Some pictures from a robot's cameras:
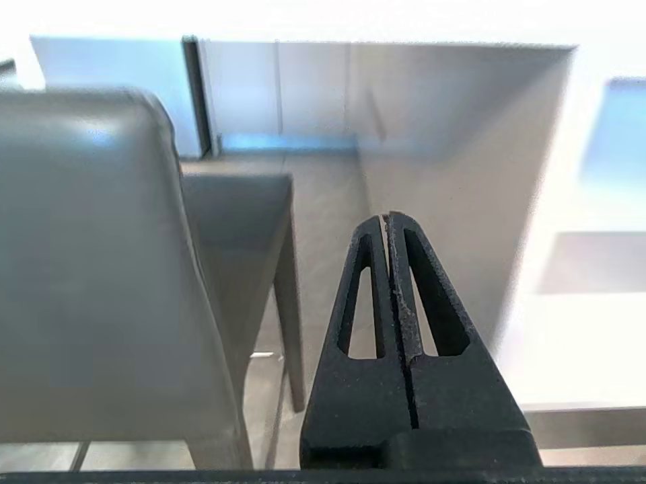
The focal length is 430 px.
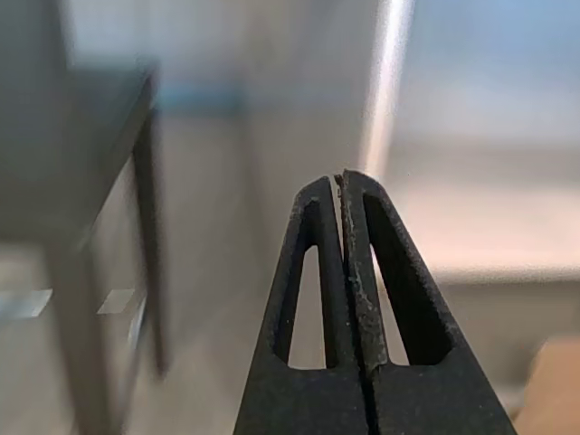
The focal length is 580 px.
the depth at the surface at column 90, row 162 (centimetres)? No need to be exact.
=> 44 cm.
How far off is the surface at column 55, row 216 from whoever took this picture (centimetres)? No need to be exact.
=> 43 cm.
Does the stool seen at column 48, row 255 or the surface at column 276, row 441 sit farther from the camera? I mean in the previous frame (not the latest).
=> The surface at column 276, row 441.
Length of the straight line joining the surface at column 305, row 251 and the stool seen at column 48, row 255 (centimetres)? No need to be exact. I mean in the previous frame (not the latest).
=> 127 cm.
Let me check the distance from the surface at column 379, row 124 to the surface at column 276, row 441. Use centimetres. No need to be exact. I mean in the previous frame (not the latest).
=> 87 cm.
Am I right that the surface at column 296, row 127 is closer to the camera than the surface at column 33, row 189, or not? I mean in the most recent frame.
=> No.
